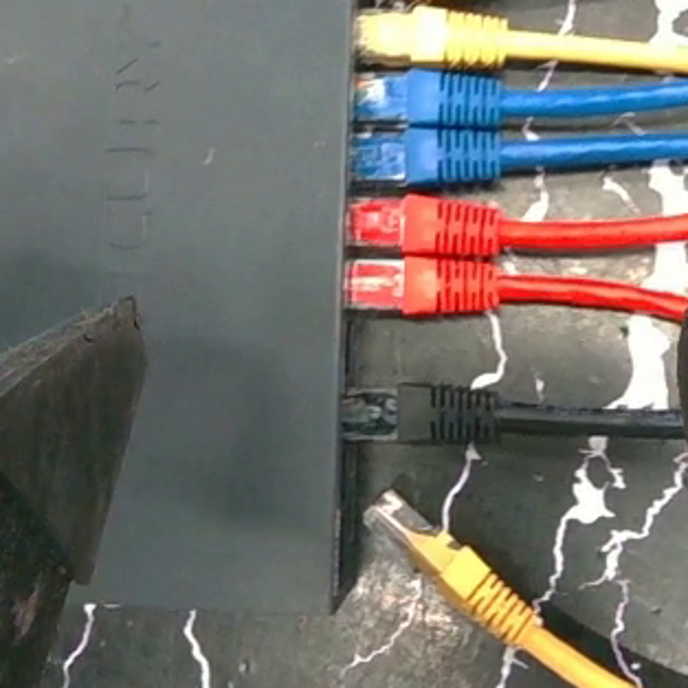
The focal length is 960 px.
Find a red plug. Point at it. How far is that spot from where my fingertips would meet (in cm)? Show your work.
Where the fingertips would meet: at (404, 327), depth ≈ 14.9 cm
Red plug: at (423, 286), depth ≈ 21.5 cm
Ahead = object depth - fingertip depth = 21.5 - 14.9 = 6.6 cm
Right of the fingertips ≈ 0.1 cm
Down from the fingertips ≈ -0.1 cm
Total distance = sqrt(ahead^2 + right^2 + down^2) = sqrt(6.6^2 + 0.1^2 + (-0.1)^2) = 6.6 cm
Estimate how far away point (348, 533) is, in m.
0.223
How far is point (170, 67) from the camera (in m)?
0.218
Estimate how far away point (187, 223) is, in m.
0.213
